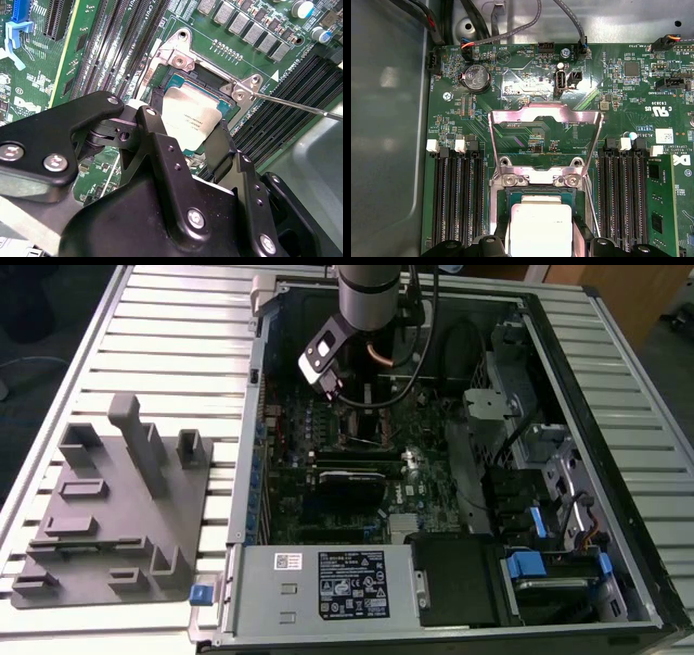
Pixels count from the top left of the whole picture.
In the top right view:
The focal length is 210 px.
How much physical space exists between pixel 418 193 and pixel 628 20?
0.741 ft

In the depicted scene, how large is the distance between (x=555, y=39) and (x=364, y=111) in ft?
0.498

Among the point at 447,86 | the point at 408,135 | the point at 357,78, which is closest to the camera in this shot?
the point at 357,78

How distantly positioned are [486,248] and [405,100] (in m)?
0.111

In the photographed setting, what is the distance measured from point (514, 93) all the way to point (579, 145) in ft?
0.213

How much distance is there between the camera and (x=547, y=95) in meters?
0.167

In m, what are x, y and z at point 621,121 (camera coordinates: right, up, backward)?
(0.076, 0.008, -0.163)

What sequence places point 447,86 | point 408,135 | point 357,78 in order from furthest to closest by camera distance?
point 447,86
point 408,135
point 357,78

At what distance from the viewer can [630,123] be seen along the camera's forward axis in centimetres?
16.2

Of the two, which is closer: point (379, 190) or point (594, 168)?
point (379, 190)

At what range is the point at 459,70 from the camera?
172 mm

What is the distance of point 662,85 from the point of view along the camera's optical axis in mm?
157

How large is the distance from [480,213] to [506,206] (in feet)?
0.067

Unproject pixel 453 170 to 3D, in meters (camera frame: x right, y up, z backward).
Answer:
(-0.053, -0.030, -0.160)

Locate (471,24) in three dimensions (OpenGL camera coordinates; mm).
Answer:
(-46, 97, -191)

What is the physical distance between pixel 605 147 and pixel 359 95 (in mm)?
150

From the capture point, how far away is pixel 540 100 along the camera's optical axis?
0.167 metres

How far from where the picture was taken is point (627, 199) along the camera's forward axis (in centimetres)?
15.3

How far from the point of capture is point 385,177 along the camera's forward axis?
12.6 cm

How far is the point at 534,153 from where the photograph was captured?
0.163 m

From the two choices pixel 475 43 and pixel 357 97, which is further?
pixel 475 43

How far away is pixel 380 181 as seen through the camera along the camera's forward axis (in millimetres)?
122

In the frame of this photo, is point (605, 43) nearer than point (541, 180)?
No
